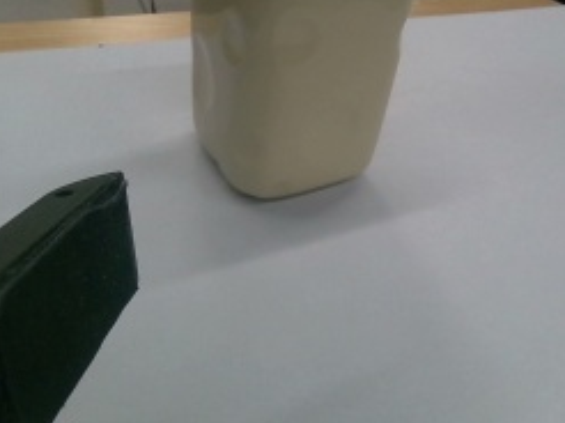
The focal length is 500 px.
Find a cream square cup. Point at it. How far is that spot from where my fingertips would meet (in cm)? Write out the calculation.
Where the fingertips would meet: at (373, 212), depth ≈ 11.2 cm
Cream square cup: at (302, 3), depth ≈ 18.0 cm
Forward = object depth - fingertip depth = 18.0 - 11.2 = 6.8 cm
Right of the fingertips ≈ -1.9 cm
Down from the fingertips ≈ -7.2 cm
Total distance = √(forward² + right² + down²) = √(6.8² + (-1.9)² + (-7.2)²) = 10.1 cm
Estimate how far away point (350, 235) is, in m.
0.236
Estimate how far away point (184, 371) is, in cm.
17.2
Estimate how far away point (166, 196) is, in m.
0.239
